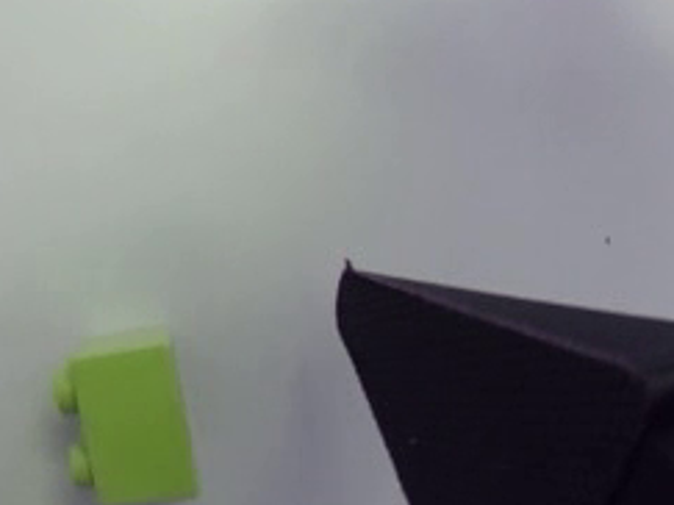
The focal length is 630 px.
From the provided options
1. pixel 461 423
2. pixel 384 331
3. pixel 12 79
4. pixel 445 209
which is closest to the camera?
pixel 461 423

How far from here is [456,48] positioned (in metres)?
0.161

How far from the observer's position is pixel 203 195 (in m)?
0.144

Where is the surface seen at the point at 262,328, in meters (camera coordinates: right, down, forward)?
(-0.017, 0.018, 0.147)

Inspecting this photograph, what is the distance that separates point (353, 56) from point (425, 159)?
0.103 ft

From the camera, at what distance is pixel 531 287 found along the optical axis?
0.167 metres

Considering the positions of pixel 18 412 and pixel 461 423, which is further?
pixel 18 412

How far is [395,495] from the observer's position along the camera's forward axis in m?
0.157

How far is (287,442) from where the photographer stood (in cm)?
14.9

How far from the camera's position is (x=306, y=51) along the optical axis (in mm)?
150

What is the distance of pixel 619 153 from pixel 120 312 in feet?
0.479

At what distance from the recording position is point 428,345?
0.315 feet

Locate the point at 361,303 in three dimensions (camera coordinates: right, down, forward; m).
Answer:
(0.005, 0.009, 0.117)

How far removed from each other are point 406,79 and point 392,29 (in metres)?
0.014

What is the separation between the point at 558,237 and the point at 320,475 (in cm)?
8.7

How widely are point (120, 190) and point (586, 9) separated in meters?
0.146

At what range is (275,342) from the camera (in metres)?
0.148

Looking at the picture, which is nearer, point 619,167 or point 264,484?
point 264,484

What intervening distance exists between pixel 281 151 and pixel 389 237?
3.4 cm

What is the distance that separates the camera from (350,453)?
0.154m

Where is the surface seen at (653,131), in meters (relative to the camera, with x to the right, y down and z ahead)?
(0.103, -0.031, 0.180)

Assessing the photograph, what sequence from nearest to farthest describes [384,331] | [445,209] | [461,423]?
1. [461,423]
2. [384,331]
3. [445,209]

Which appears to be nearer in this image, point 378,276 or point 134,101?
point 378,276
